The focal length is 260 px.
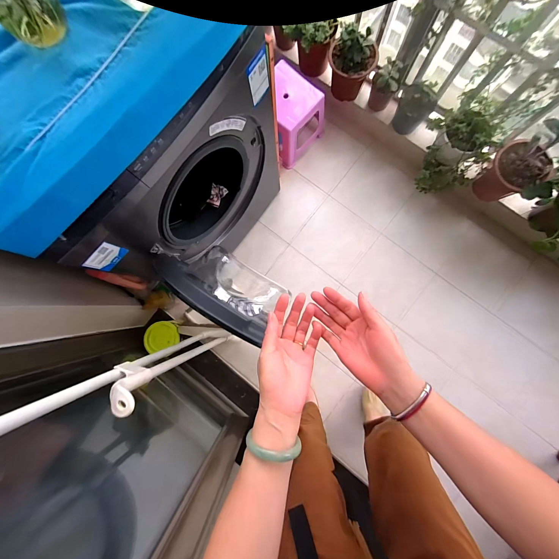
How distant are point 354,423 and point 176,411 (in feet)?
2.499

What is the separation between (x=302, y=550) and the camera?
0.439 m

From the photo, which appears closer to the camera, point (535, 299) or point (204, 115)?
point (204, 115)

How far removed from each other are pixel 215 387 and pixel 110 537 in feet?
1.698

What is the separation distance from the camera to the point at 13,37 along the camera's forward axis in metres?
0.387

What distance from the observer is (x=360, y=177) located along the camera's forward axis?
3.995 feet

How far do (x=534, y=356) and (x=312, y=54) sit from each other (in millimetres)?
1578

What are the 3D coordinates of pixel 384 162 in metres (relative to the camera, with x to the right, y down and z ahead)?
(0.499, -0.553, 1.219)

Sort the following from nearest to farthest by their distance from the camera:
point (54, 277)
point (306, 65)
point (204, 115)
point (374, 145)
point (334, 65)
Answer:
1. point (204, 115)
2. point (54, 277)
3. point (334, 65)
4. point (306, 65)
5. point (374, 145)

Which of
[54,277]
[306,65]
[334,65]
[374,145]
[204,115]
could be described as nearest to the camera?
[204,115]

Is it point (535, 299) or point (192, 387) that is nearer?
point (192, 387)

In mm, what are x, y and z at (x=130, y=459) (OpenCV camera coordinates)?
(-526, 635, 908)

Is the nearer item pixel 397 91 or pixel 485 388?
pixel 397 91

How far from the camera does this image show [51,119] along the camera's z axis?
0.368m

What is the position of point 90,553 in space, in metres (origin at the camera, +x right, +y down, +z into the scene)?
(-0.541, 0.784, 0.736)

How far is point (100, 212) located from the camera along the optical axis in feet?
1.511

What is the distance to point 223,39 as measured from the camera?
1.466 feet

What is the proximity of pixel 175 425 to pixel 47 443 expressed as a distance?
502 millimetres

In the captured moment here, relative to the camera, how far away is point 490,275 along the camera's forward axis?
4.291 feet

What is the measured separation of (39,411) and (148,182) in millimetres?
394

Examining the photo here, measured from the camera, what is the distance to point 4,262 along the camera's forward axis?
64.1 cm

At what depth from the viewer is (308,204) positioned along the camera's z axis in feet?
3.940

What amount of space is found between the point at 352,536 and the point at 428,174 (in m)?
1.154
